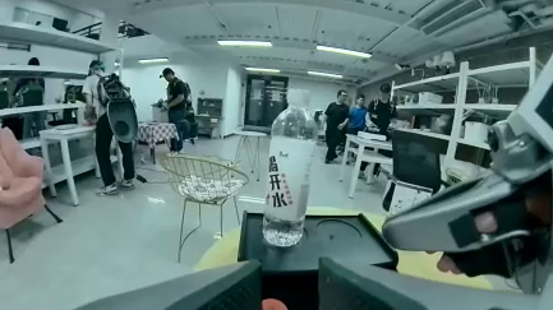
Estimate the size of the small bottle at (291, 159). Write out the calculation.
Physical size ~ 22.0 cm
Edges: (283, 247), (298, 89)
Size in the image = sqrt((298 - 283)**2 + (247 - 89)**2) = 159 px
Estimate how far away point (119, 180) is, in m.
2.087
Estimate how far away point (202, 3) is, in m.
2.520
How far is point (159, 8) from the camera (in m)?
2.525
